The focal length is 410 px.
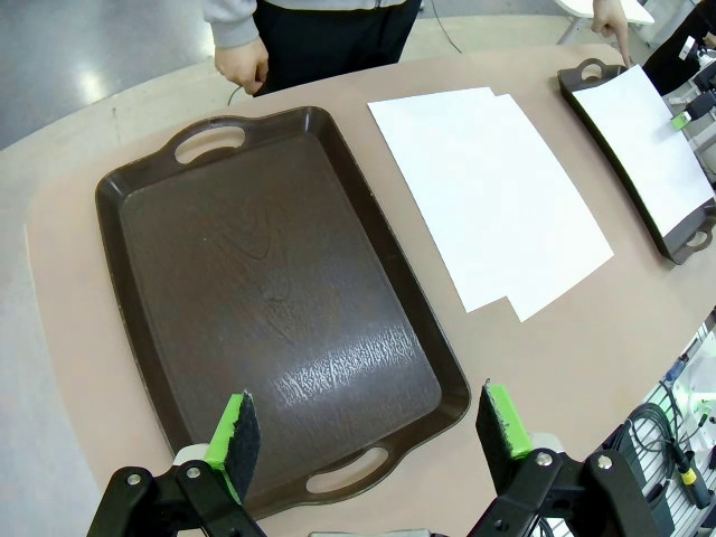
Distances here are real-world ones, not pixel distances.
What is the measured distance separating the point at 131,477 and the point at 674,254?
2.448ft

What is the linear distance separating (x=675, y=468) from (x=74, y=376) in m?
1.01

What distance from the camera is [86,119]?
4.409 feet

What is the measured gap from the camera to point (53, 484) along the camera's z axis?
950 mm

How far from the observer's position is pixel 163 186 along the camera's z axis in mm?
413

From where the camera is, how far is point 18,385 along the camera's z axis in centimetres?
102.0

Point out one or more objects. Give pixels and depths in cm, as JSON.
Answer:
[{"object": "loose sheets", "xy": [480, 191], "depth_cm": 49.3}]

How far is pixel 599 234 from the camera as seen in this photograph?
517 millimetres

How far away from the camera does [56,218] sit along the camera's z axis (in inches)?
15.04

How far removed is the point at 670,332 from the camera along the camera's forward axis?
497mm

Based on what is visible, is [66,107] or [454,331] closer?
[454,331]

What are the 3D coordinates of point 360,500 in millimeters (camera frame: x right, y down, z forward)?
(3, 226, 359)

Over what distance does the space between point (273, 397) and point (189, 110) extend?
143.9cm

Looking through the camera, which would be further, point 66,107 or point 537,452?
point 66,107

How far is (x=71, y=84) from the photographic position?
4.445ft

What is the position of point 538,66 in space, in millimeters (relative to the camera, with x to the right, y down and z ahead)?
(325, -371, 610)

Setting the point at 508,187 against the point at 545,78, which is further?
the point at 545,78

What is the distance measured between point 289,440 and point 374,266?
0.20 metres
